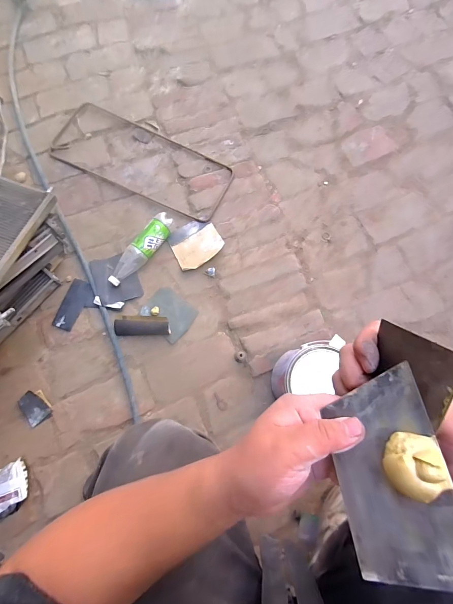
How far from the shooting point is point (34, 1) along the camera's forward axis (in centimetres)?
110.9

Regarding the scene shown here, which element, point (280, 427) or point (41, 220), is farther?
point (41, 220)

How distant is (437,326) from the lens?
78.9cm

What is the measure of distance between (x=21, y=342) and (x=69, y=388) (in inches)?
6.92

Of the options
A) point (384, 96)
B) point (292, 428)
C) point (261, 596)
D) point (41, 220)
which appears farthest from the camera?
point (384, 96)

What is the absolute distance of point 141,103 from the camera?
973 millimetres

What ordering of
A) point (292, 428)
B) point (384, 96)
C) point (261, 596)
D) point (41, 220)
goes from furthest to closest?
point (384, 96) > point (41, 220) > point (261, 596) > point (292, 428)

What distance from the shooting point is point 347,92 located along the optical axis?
3.253 feet

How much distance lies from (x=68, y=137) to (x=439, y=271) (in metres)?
1.165

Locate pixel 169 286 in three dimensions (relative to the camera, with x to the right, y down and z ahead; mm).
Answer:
(-157, -42, 833)

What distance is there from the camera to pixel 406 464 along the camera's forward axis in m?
0.199

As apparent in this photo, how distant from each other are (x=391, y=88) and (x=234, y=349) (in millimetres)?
1003

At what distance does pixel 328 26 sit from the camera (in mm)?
1063

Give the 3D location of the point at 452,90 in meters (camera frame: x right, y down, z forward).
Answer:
(0.738, -0.692, 0.991)

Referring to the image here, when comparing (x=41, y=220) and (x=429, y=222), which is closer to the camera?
(x=41, y=220)

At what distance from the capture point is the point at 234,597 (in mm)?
342

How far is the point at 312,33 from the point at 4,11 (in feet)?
3.657

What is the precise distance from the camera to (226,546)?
356mm

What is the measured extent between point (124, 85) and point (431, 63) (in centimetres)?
103.1

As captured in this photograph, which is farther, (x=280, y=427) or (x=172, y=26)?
(x=172, y=26)

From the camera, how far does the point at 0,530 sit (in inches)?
26.69

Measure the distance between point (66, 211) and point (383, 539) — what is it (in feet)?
3.214

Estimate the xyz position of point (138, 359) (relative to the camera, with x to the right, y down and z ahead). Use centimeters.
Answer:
(-22.6, 14.8, 77.8)
